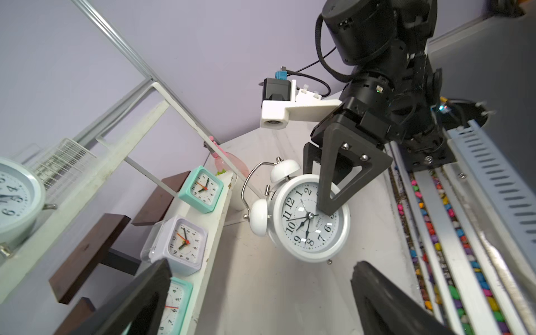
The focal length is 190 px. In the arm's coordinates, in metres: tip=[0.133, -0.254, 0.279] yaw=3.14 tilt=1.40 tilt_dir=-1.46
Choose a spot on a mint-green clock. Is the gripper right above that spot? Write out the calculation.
Mint-green clock: at (200, 192)
Going straight down, the gripper lands: below the picture
Gap right in the picture ≈ -0.173 m
Gap up in the picture ≈ 0.191 m
Picture right, in the arm's axes = (cos(yaw), sin(yaw)) = (cos(3.14), sin(3.14)) = (-1.000, 0.002)
Picture up, in the arm's axes = (-sin(yaw), cos(yaw)) = (-0.002, -1.000)
Move = gap right × picture right + gap up × picture up = -0.173 × (-1.000, 0.002) + 0.191 × (-0.002, -1.000) = (0.173, -0.191) m
Goal = tip + move = (0.133, -0.254) + (0.173, -0.191) = (0.306, -0.445) m
Distance to move = √(0.173² + (-0.191)²) = 0.258 m
Lined up (within 0.02 m)? 0.258 ≥ 0.02, so no
